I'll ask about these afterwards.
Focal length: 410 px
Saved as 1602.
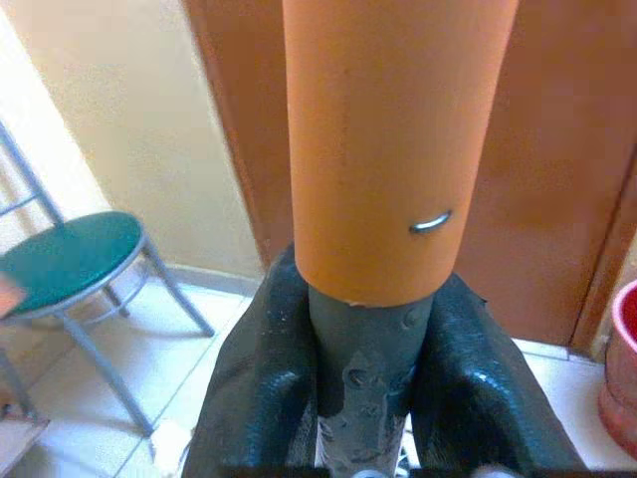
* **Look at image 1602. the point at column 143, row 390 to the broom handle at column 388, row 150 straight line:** 109.8 cm.
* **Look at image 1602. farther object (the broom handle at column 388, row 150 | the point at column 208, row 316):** The point at column 208, row 316.
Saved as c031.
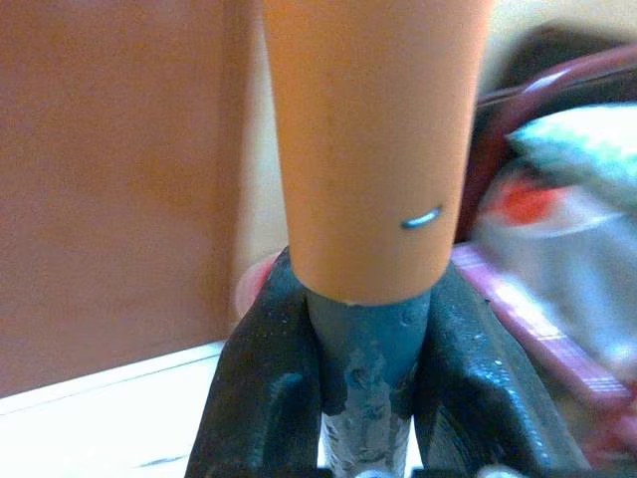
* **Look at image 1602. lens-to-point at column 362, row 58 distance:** 5.0 cm.
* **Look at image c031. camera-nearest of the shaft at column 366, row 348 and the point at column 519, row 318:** The shaft at column 366, row 348.
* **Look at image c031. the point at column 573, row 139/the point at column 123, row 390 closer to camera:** The point at column 573, row 139.
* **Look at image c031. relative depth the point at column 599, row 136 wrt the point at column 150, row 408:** -12.6 cm.
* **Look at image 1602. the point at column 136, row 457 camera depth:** 85.6 cm.
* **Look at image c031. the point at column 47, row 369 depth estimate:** 78.7 cm.
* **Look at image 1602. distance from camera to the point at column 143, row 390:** 97.8 cm.
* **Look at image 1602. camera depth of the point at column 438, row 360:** 6.3 cm.
